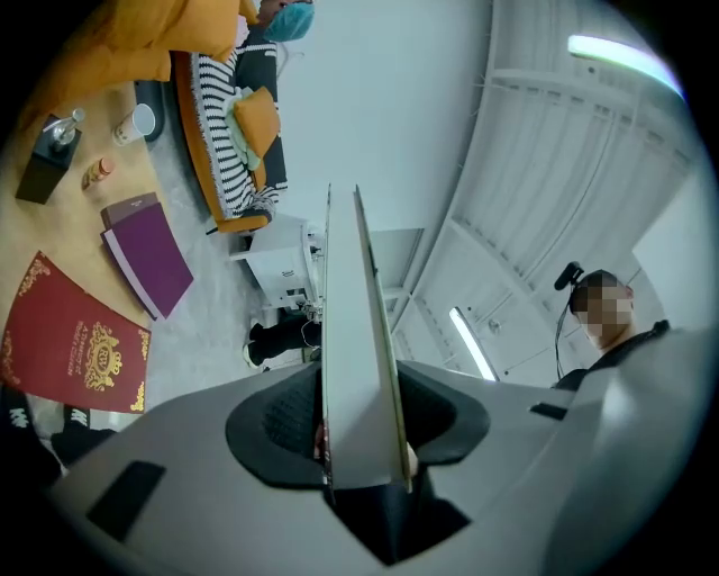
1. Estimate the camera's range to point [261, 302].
About 2.14 m.
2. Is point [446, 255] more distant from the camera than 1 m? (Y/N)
Y.
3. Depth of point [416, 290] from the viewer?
About 3.37 m.
